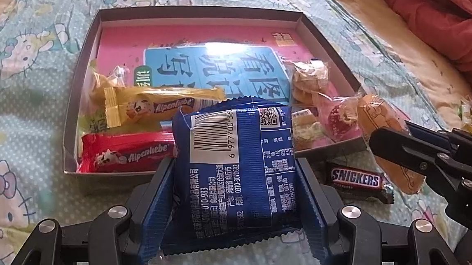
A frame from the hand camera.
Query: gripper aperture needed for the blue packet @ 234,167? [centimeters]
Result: Roughly 5.4 centimeters.
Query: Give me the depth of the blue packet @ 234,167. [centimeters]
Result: About 10.4 centimeters.
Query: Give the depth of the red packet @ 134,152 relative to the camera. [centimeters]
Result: Close to 17.4 centimeters.
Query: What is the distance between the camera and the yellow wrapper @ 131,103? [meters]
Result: Close to 0.187 meters.
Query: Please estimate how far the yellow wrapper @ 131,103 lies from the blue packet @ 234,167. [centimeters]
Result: roughly 11.9 centimeters
